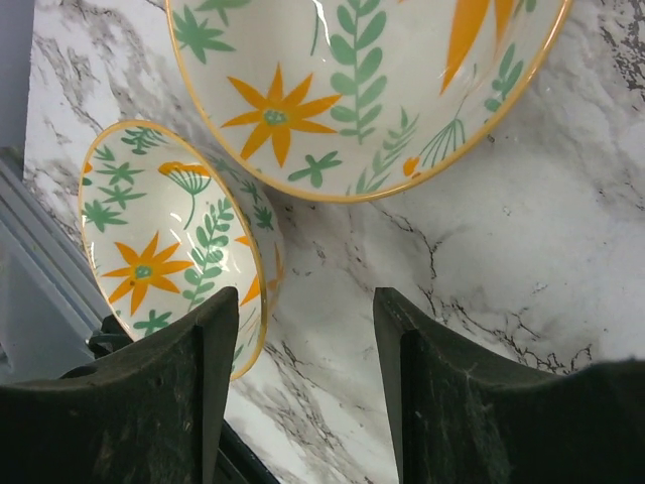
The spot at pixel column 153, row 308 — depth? Roughly 21.7 cm.
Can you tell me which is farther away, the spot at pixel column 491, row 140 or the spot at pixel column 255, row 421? The farther one is the spot at pixel column 255, row 421.
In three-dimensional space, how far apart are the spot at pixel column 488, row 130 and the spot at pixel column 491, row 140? They're about 5.6 cm apart.
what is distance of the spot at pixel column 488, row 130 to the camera I'd estimate 9.1 cm.
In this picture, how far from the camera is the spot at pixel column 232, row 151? Roughly 13.4 cm from the viewpoint.
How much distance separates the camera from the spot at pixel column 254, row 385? Around 25.5 cm.
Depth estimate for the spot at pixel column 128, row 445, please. 6.3 cm, roughly.
